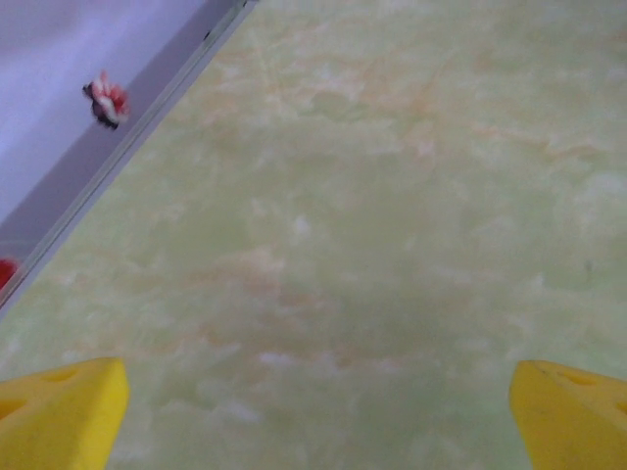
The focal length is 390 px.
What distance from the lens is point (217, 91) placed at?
0.933ft

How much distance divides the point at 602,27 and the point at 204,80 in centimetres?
28.8

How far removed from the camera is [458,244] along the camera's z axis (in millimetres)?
188

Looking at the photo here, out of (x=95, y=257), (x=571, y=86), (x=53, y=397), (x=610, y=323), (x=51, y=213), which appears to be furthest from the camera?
(x=51, y=213)

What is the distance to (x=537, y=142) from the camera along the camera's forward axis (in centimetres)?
21.7

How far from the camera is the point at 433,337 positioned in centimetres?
16.5

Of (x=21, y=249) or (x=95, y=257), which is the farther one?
(x=21, y=249)

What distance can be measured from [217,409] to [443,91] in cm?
22.8

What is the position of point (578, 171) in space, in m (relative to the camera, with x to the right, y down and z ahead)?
(0.141, -0.033, 0.202)

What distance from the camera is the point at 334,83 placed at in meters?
0.271

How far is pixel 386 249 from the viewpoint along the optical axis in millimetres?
192

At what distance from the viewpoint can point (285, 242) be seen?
20.2cm

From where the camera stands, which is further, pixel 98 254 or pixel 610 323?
pixel 98 254

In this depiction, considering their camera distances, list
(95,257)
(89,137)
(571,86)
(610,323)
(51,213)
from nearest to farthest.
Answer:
(610,323) < (95,257) < (571,86) < (51,213) < (89,137)

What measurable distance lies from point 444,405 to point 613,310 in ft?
0.275

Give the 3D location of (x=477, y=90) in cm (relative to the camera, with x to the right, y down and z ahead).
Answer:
(10.6, -9.3, 24.8)

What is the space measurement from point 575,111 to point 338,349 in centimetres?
19.9

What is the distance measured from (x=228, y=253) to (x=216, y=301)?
2.7 centimetres

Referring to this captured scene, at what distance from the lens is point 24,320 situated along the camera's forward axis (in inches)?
7.73

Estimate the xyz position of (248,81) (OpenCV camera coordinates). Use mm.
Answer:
(-49, -114, 286)

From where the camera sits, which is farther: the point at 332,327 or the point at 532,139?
the point at 532,139

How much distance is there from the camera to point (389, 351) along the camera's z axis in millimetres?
164

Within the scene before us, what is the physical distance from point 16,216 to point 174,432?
202 millimetres
